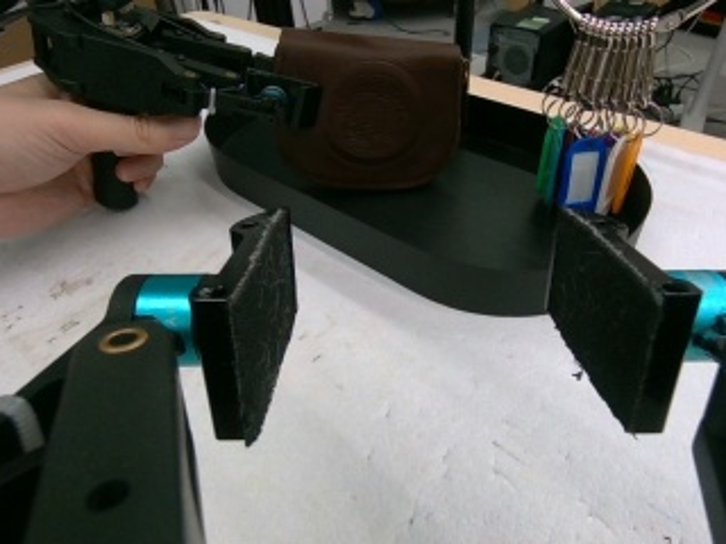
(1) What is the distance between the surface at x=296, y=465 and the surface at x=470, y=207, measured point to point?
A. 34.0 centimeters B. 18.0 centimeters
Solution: B.
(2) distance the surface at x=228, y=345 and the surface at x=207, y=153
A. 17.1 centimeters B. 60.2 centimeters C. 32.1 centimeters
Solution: C.
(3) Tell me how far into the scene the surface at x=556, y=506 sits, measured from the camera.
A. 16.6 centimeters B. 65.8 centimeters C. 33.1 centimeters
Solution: A.
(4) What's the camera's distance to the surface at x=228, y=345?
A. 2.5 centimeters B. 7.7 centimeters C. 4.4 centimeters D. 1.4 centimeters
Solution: B.
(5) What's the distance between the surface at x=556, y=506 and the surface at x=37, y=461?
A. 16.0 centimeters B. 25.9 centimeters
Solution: A.
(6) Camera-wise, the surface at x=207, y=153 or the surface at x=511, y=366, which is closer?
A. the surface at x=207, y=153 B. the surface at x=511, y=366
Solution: B.
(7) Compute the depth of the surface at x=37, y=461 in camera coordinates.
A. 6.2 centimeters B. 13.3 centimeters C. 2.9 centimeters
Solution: A.
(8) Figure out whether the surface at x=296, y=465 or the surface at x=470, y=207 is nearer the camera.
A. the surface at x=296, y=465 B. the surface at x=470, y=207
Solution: A.
